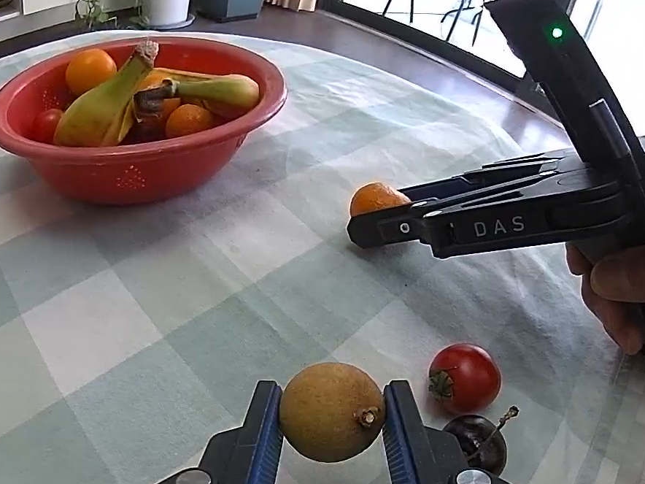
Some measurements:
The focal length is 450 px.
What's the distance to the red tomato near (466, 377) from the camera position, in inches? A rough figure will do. The depth is 7 in.
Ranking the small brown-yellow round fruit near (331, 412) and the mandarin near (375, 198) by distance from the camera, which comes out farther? It would be the mandarin.
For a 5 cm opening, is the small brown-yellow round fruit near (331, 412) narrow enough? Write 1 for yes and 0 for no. 1
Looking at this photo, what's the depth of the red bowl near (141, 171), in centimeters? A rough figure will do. Approximately 21 cm.
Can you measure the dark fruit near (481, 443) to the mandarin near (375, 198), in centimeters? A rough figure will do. I'd say 14 cm.
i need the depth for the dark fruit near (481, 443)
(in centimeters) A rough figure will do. Close to 15 cm.
